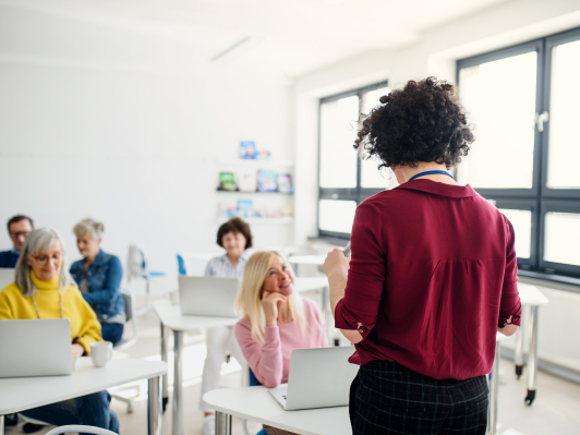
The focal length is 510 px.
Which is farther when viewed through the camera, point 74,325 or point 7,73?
point 7,73

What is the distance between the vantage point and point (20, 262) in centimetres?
233

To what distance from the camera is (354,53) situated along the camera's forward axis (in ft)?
19.6

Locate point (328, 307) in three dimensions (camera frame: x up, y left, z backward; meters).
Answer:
(-0.77, -0.33, -4.33)

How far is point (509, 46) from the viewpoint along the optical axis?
453cm

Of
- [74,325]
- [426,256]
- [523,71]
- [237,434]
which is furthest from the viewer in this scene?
[523,71]

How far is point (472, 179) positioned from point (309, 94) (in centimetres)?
292

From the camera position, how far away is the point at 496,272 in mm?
1154

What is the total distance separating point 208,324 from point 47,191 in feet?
13.8

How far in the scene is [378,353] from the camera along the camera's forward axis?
113 centimetres

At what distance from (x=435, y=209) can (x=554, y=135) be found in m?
3.63

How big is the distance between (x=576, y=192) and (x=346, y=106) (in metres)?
3.49

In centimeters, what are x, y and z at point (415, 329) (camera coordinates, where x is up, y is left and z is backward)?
(-24, -27, -109)

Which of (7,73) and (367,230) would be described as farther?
(7,73)

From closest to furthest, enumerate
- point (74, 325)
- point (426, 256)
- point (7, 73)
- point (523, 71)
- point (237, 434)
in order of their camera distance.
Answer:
1. point (426, 256)
2. point (74, 325)
3. point (237, 434)
4. point (523, 71)
5. point (7, 73)

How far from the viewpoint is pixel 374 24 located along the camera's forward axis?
15.2ft

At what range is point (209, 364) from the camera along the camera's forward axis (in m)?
3.10

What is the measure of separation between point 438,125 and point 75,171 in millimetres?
5749

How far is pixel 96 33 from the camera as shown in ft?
19.4

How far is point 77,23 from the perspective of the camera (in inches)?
226

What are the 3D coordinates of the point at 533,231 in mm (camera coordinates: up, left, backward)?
(-121, -2067, -4333)

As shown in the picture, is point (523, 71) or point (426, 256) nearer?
point (426, 256)

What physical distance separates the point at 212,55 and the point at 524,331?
187 inches
